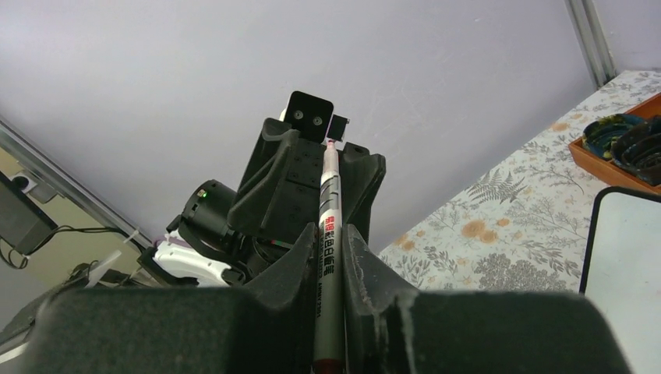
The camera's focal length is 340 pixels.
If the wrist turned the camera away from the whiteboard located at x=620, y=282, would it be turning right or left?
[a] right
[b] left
[b]
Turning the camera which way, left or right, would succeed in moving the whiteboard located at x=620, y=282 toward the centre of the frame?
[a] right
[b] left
[a]
